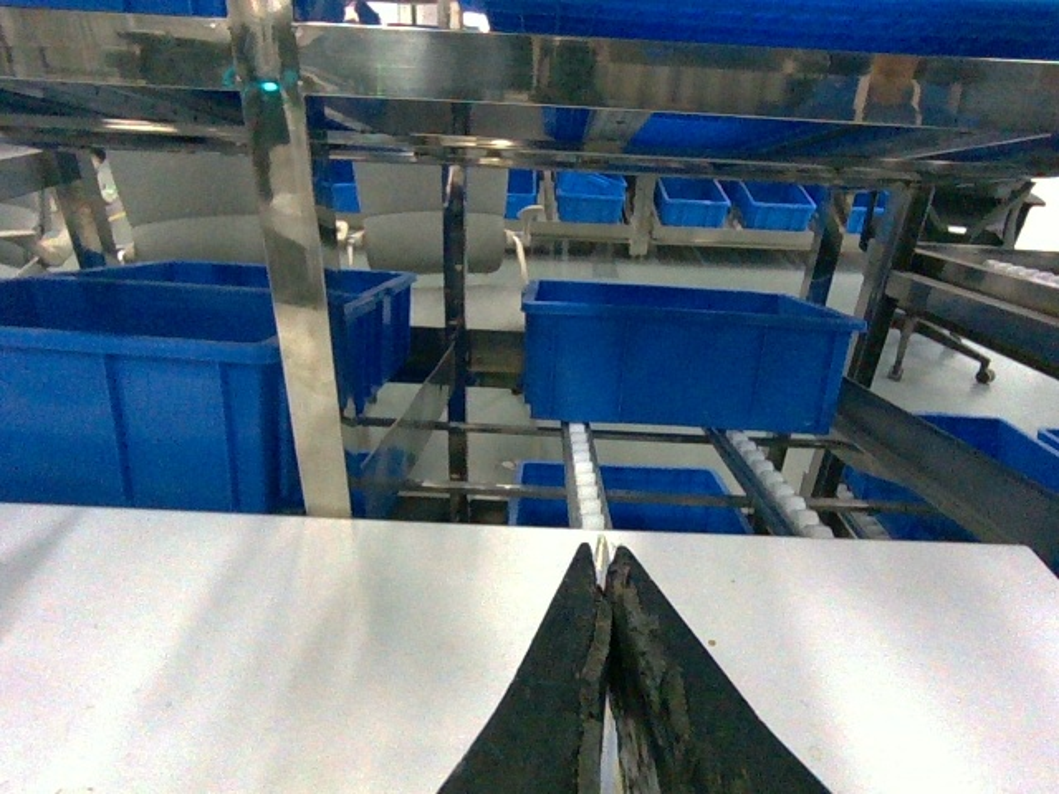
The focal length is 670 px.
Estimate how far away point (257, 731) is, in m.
0.365
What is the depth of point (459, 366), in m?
1.193
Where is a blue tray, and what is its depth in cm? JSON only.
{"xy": [616, 351], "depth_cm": 90.4}
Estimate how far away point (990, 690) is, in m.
0.409
